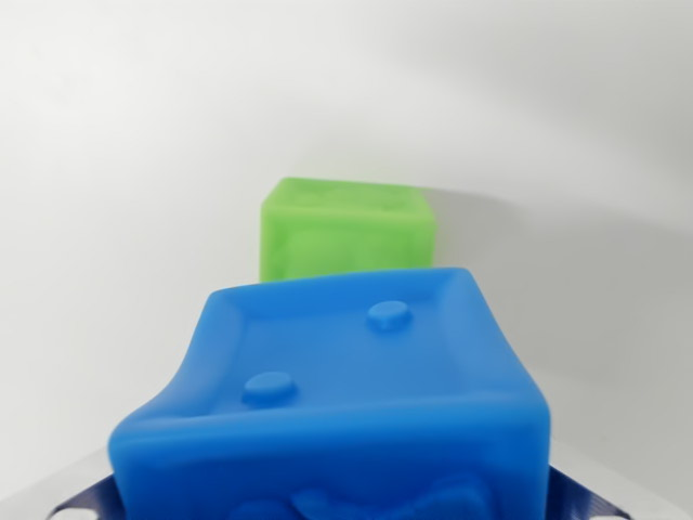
Tell me by how much the surface at 596,408 is farther from the camera than the surface at 303,131.
Options: 3.3 cm | 5.1 cm
3.3 cm
how far away is the surface at 567,276 from the surface at 587,34
Options: 3.0 cm | 6.3 cm | 9.0 cm | 4.4 cm
9.0 cm
Say the depth of the surface at 567,276.
Options: 48.1 cm | 22.1 cm
22.1 cm
Quick one: the surface at 362,229 or the surface at 266,111, which is farther out from the camera?
Options: the surface at 362,229 | the surface at 266,111
the surface at 266,111
Compute the depth of the surface at 587,34 in camera coordinates.
Options: 32.5 cm | 19.4 cm
19.4 cm
What depth does the camera see the surface at 5,280 at?
Options: 22.3 cm | 90.6 cm | 45.0 cm | 11.1 cm
22.3 cm
